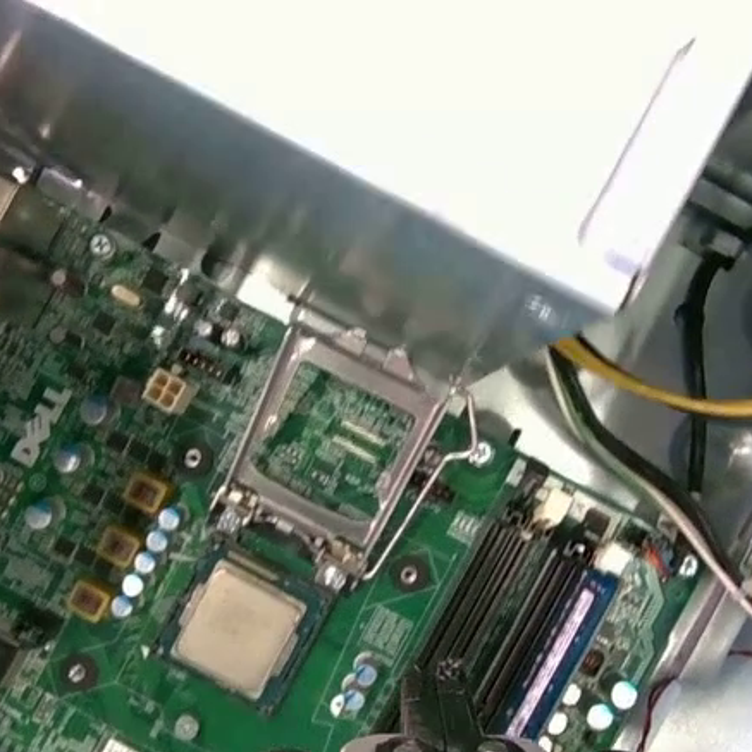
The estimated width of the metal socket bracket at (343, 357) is 51 mm.
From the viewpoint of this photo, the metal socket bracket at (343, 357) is 183 mm away.
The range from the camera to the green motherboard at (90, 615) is 201 mm.
